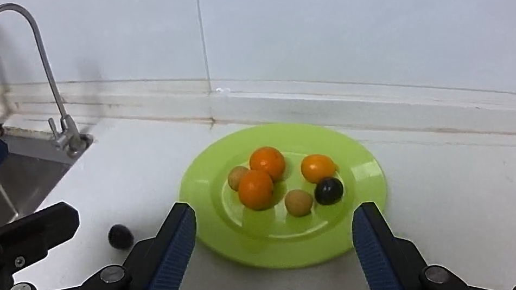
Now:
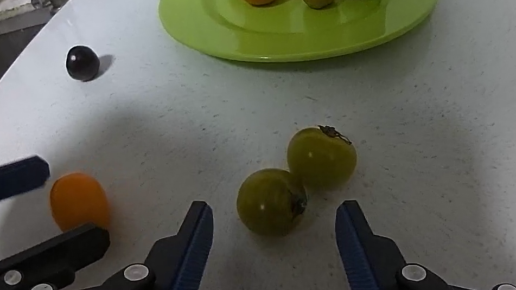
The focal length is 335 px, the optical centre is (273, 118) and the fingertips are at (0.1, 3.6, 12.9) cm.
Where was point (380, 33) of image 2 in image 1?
[342, 246]
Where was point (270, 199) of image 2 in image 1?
out of view
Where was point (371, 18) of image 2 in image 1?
[335, 229]
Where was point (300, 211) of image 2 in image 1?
out of view
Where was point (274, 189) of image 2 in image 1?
out of view
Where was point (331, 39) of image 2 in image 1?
[306, 247]
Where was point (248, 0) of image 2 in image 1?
[246, 205]
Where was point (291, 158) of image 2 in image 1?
out of view
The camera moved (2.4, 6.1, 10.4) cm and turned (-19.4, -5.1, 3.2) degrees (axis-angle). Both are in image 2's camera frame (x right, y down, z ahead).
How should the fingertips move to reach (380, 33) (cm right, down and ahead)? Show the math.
In image 1: (342, 246)
Lens distortion: too large to triangulate
Depth ≈ 18.2 cm
Right of the camera ≈ 6.2 cm
Down from the camera ≈ -4.9 cm
From the fingertips = (right, down, depth) - fingertips = (6.2, -4.9, 18.2) - (0.1, 3.6, 12.9) = (6.1, -8.5, 5.3) cm
If I closed now, would that point be between the fingertips? no
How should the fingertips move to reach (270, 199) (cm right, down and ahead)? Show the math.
In image 1: out of view, so can't triangulate
Depth ≈ 12.3 cm
Right of the camera = (x - centre x) × depth / focal length = (270 - 273) × 12.3 / 335 = -0.1 cm
Down from the camera = (y - centre y) × depth / focal length = (199 - 118) × 12.3 / 335 = 3.0 cm
From the fingertips = (right, down, depth) - fingertips = (-0.1, 3.0, 12.3) - (0.1, 3.6, 12.9) = (-0.2, -0.6, -0.6) cm
If I closed now, would that point be between the fingertips? yes
